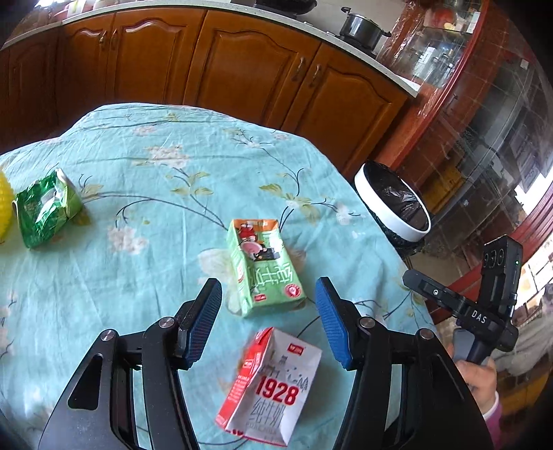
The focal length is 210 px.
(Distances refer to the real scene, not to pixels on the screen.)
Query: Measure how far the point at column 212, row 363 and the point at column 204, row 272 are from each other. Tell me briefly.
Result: The distance is about 0.08 m.
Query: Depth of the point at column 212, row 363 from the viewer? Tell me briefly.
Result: Close to 0.13 m.
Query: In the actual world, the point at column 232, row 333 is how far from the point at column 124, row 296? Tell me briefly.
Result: I'd say 0.09 m.
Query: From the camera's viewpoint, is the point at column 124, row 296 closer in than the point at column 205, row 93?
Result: Yes.
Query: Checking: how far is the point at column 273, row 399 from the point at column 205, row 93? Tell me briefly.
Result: Around 0.96 m, point to point.
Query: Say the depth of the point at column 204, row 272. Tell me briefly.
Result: Close to 0.18 m.
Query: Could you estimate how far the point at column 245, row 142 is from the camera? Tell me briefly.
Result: Close to 0.35 m.
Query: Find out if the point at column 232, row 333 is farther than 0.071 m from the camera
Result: Yes.
